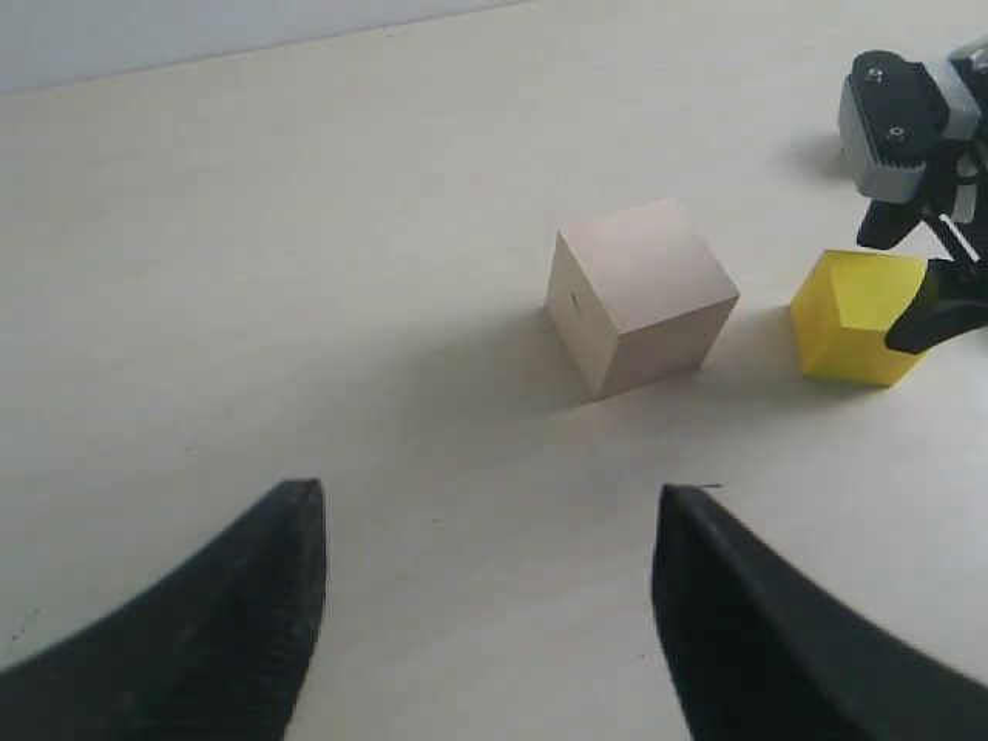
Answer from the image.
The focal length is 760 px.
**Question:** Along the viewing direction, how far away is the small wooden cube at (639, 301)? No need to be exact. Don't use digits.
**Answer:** Seventeen inches.

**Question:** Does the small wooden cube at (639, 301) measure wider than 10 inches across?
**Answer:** No.

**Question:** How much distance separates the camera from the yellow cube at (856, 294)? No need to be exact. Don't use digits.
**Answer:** Eighteen inches.

